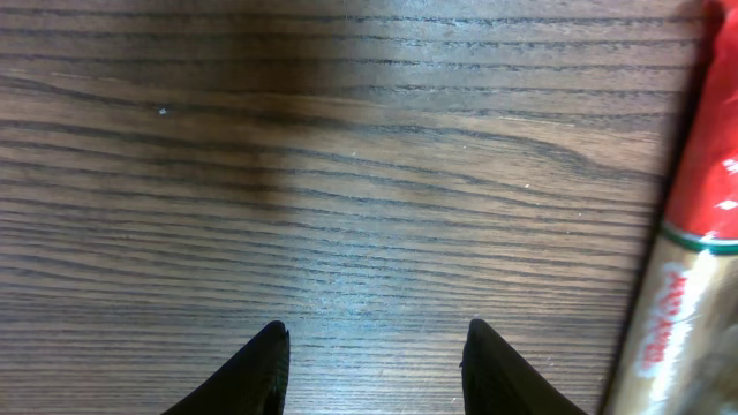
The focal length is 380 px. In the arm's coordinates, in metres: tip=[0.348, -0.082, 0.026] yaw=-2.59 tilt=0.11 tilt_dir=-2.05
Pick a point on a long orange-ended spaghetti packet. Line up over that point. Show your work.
Long orange-ended spaghetti packet: at (677, 369)
Where the gripper would land: (357, 269)
Offset right in the image ≈ 0.129 m
Offset up in the image ≈ -0.049 m
Image right, in the arm's axes = (cos(yaw), sin(yaw)) = (cos(-2.59), sin(-2.59)) = (-0.852, -0.524)
Image up, in the arm's axes = (-sin(yaw), cos(yaw)) = (0.524, -0.852)
Move = offset right · image right + offset up · image up = 0.129 · (-0.852, -0.524) + (-0.049) · (0.524, -0.852) = (-0.136, -0.026) m
Goal = tip + move = (0.348, -0.082) + (-0.136, -0.026) = (0.212, -0.108) m
Length of the move = √((-0.136)² + (-0.026)²) = 0.138 m
Lined up before the move (within 0.02 m)? 0.138 ≥ 0.02, so no
